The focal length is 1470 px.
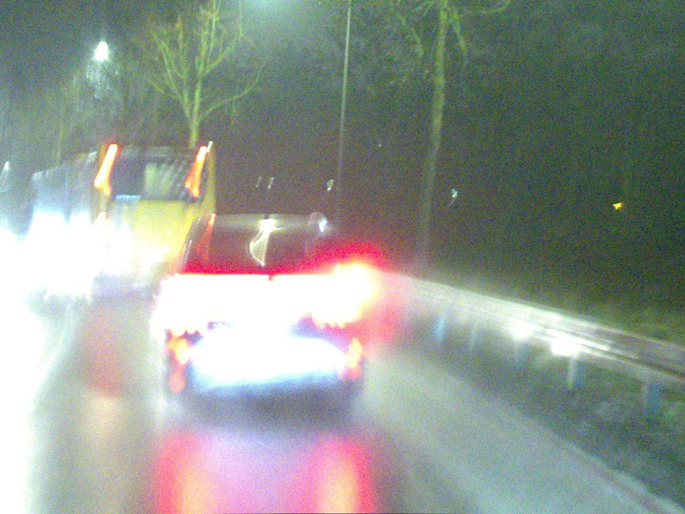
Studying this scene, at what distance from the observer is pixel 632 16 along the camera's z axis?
47157 mm

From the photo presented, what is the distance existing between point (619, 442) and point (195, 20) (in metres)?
38.7

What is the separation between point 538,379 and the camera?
45.3 ft

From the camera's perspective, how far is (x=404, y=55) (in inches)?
919

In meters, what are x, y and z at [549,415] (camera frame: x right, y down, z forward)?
(1.58, 1.20, 11.18)

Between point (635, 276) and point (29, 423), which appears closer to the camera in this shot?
point (29, 423)

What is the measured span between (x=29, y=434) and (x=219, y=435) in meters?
1.44

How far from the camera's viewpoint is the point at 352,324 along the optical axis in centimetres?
1154

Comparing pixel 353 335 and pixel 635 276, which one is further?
pixel 635 276

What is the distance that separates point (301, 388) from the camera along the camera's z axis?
1145cm

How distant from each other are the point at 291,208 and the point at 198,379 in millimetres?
1505

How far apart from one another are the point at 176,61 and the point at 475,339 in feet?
92.3

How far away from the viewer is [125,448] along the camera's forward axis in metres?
10.1

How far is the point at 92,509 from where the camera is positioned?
8.15 m

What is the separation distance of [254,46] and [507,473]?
3807cm

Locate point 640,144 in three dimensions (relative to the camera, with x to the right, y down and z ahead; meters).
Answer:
(9.75, -3.67, 48.11)

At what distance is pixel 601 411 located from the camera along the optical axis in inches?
440

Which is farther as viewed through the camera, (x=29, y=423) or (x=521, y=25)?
(x=521, y=25)

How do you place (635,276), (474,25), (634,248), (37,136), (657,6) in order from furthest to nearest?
(37,136) → (657,6) → (634,248) → (635,276) → (474,25)

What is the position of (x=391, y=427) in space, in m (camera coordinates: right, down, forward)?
(0.37, 1.28, 11.06)

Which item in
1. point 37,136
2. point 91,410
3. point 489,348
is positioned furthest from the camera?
point 37,136

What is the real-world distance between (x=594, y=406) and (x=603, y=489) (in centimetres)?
327

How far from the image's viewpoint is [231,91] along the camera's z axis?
4642 cm
